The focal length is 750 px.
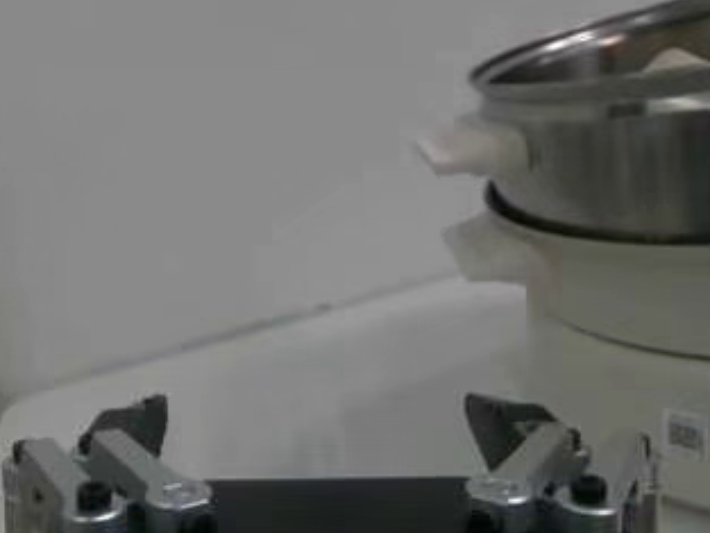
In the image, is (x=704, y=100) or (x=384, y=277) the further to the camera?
(x=384, y=277)

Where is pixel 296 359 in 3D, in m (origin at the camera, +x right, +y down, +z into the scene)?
(-0.053, 0.080, 0.647)

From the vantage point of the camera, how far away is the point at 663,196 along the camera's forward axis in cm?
32.1

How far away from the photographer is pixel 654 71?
304mm

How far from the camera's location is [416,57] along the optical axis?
26.77 inches

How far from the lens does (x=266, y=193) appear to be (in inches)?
27.35

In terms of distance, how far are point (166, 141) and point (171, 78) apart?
5.7cm

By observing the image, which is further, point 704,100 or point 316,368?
point 316,368

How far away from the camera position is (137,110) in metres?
0.651

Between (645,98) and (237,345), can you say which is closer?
(645,98)

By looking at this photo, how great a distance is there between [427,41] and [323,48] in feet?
0.313

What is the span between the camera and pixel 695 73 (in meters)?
0.294

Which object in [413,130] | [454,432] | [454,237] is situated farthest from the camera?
[413,130]

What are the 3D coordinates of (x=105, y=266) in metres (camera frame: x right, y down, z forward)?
(-0.238, 0.000, 0.689)

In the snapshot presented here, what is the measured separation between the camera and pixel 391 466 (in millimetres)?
473

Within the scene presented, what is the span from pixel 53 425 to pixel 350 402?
26.9cm

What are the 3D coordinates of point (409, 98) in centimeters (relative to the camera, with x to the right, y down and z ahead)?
(4.8, -15.5, 69.0)

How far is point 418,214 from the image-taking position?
2.384ft

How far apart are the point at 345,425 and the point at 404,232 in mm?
252

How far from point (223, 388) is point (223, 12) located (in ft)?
1.072

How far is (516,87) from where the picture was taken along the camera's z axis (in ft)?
1.185

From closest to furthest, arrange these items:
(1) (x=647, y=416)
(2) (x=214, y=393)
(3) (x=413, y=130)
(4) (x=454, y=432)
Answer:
(1) (x=647, y=416), (4) (x=454, y=432), (2) (x=214, y=393), (3) (x=413, y=130)

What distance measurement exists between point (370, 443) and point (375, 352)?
135 millimetres
